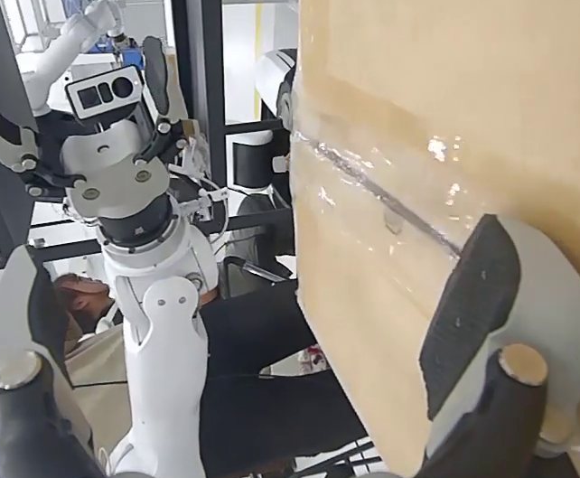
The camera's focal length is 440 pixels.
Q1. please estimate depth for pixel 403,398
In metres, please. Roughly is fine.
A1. 0.18

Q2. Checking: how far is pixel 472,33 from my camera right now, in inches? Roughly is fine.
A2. 4

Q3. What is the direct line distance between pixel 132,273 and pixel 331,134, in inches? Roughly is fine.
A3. 10

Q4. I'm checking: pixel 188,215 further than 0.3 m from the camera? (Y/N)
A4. Y

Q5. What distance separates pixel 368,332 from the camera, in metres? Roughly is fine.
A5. 0.19

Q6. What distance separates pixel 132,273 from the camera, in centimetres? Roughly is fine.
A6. 38

